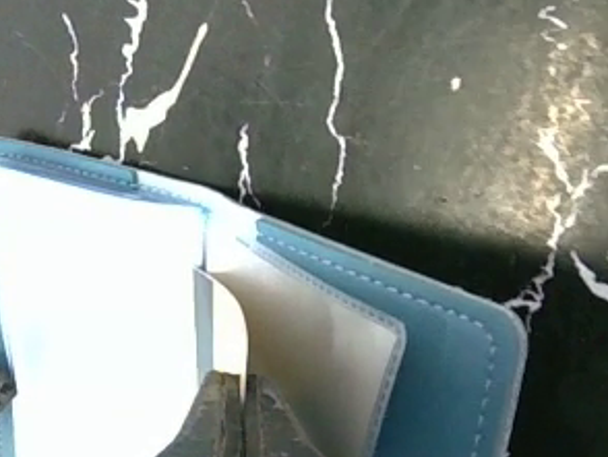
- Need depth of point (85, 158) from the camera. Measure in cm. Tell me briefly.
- The distance from the camera to point (85, 158) is 19.1 cm.
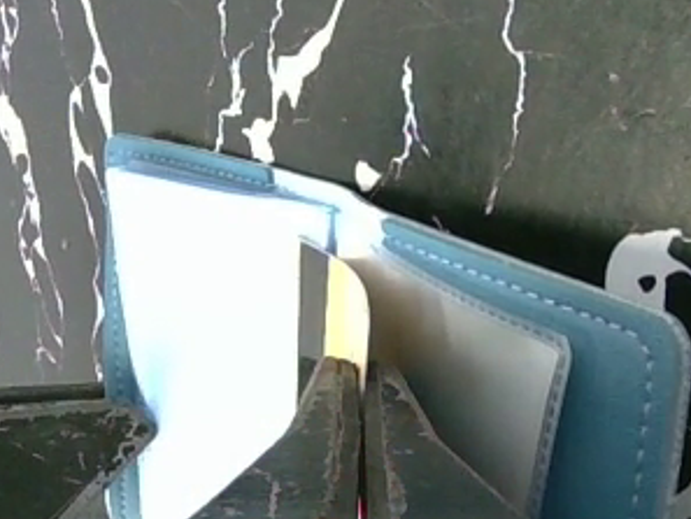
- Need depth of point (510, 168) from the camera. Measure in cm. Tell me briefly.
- The distance from the camera to point (510, 168) is 13.6 cm.
